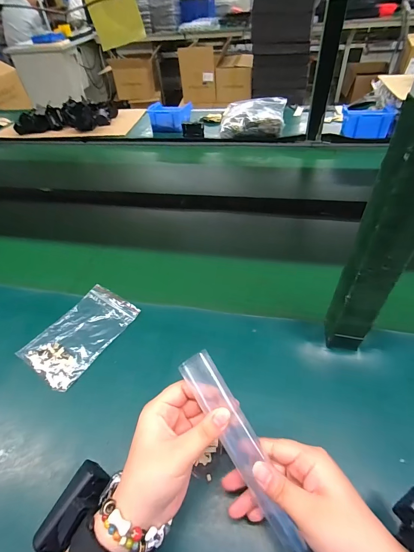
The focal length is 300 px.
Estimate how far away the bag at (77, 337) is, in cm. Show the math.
Edges: (115, 294), (38, 375)
True size ≈ 17.0 cm
Size in pixels = √((115 - 38)² + (375 - 294)²) = 112 px
Depth = focal length × true size / size in pixels = 300 × 17.0 / 112 = 45.5 cm
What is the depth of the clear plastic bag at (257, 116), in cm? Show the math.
Edges: (220, 122), (284, 121)
True size ≈ 20.3 cm
Size in pixels = √((284 - 220)² + (122 - 121)²) = 64 px
Depth = focal length × true size / size in pixels = 300 × 20.3 / 64 = 95.2 cm
